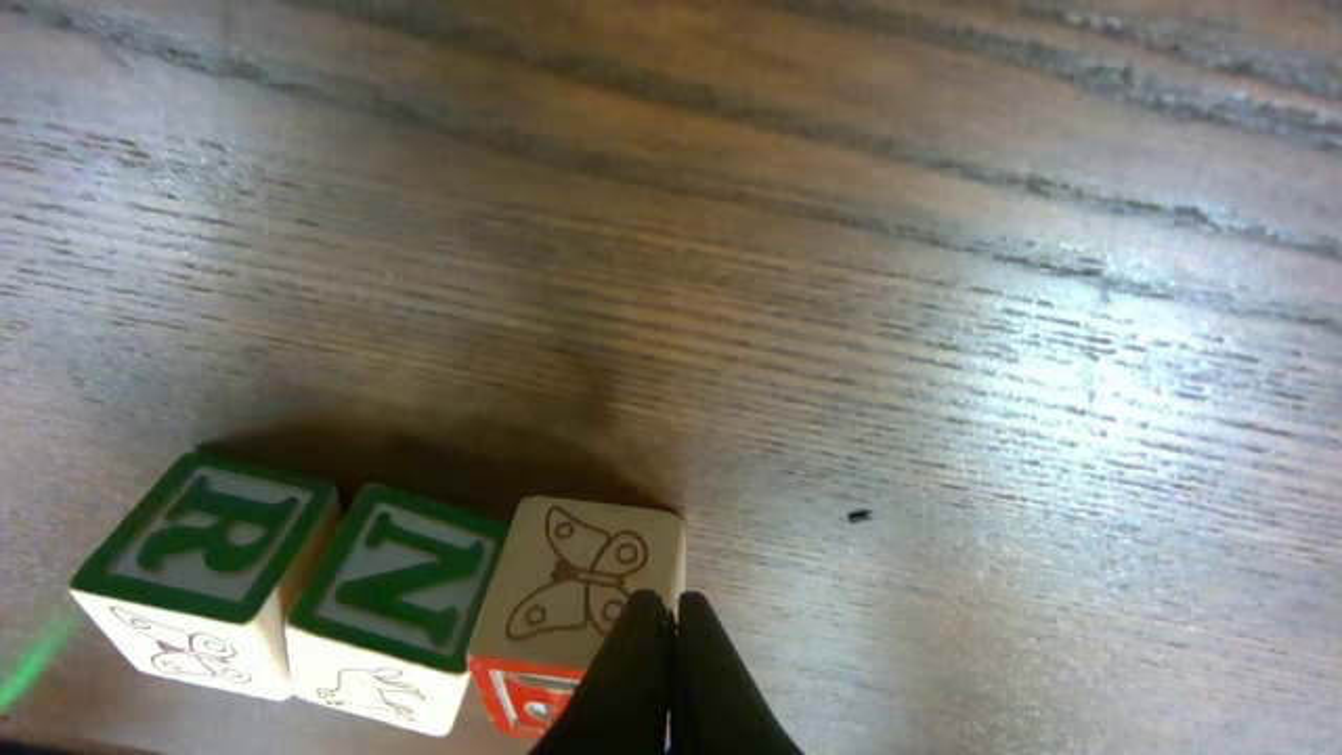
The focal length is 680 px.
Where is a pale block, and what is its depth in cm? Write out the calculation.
Position in the image: (388, 605)
Opposite edges: (361, 714), (422, 498)
Size in the image = sqrt((422 - 361)^2 + (714 - 498)^2) = 224 px
Actual size ≈ 3.9 cm
Distance = focal length * actual size / size in the image = 680 * 3.9 / 224 = 11.8 cm
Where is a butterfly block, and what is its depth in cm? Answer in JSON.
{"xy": [189, 584], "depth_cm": 10.9}
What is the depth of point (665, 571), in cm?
11.0
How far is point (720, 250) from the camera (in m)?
0.084
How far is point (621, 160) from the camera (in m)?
0.078
